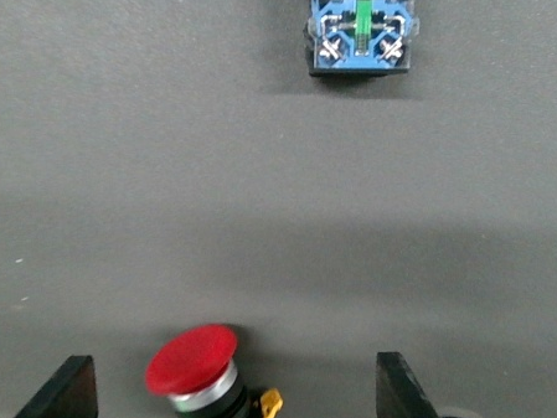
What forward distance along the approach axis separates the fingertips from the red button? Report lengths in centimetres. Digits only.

2.4

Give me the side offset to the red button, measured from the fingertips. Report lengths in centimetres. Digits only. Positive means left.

1.9

